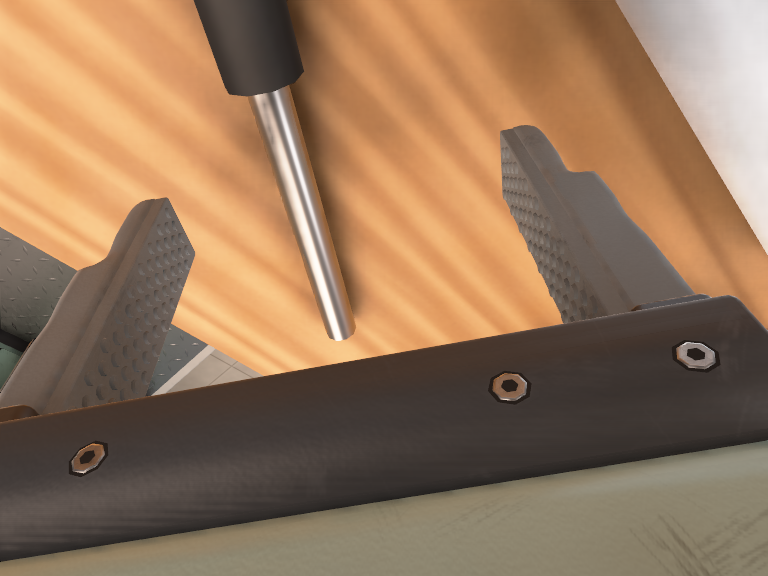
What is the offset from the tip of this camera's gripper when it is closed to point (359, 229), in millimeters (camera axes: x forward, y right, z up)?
(39, 4, -5)

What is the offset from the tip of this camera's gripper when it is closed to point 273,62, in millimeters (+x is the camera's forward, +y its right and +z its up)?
(-17, -15, 30)

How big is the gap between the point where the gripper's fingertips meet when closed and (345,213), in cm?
3.4

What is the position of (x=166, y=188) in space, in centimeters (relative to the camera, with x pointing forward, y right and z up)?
(17.4, -7.1, 3.2)

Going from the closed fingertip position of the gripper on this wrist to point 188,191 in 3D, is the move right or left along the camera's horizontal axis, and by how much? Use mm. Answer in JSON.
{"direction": "left", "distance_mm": 51}

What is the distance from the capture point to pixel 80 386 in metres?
0.096

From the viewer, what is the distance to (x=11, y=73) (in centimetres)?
14.9

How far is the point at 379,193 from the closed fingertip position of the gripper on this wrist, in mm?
33

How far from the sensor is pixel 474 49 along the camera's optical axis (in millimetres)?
153

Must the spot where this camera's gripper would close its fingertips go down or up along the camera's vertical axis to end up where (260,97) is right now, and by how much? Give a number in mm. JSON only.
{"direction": "up", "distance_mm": 25}

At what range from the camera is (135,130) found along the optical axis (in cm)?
16.1

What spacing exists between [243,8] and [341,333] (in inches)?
4.58

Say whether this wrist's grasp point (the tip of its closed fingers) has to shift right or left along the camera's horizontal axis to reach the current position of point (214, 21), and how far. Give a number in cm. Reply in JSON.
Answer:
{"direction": "left", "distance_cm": 2.7}

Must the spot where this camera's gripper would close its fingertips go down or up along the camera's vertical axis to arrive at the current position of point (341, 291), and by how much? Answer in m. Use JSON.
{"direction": "down", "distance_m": 0.027}

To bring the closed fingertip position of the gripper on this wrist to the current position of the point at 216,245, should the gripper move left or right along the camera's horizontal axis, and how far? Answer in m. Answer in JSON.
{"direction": "left", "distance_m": 0.047}

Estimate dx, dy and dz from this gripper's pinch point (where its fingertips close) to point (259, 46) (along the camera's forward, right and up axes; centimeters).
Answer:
(-2.1, -1.7, 3.2)

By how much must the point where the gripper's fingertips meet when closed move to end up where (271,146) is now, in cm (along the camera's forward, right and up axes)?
(0.2, -1.9, 1.4)

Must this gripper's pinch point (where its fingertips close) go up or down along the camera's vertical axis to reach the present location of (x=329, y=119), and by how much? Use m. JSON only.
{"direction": "up", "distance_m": 0.025}
